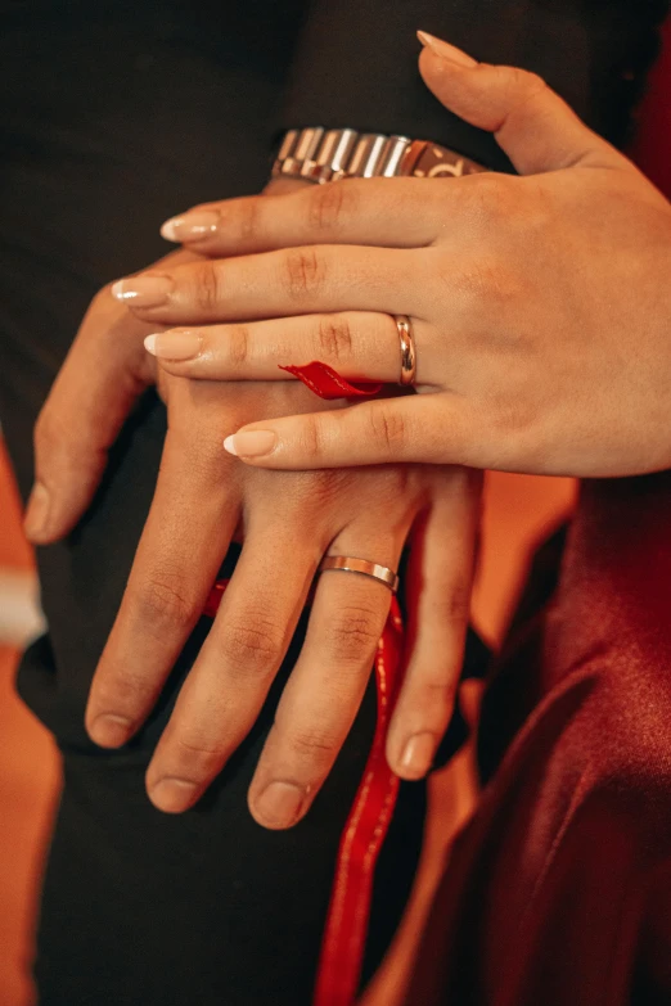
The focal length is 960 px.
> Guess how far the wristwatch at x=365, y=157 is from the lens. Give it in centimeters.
Roughly 27.7 centimeters from the viewpoint.
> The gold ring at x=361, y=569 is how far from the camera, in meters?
Somewhere near 0.261 meters.
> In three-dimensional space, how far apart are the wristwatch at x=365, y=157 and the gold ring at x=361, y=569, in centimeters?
Somewhere around 11.9 centimeters.
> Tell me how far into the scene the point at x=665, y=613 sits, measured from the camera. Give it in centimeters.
The point at x=665, y=613 sits about 24.8 centimeters away.
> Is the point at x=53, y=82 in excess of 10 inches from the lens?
Yep
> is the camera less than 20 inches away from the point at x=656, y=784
Yep
